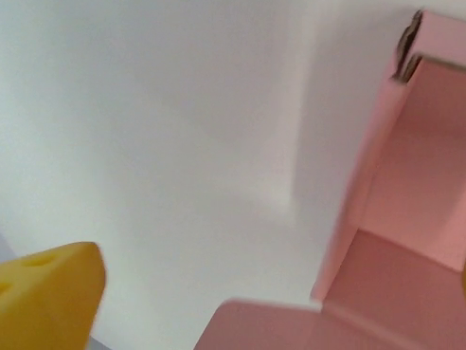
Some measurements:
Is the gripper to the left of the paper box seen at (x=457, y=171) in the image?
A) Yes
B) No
A)
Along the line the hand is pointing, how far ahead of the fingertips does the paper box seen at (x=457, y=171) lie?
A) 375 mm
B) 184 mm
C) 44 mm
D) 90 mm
C)
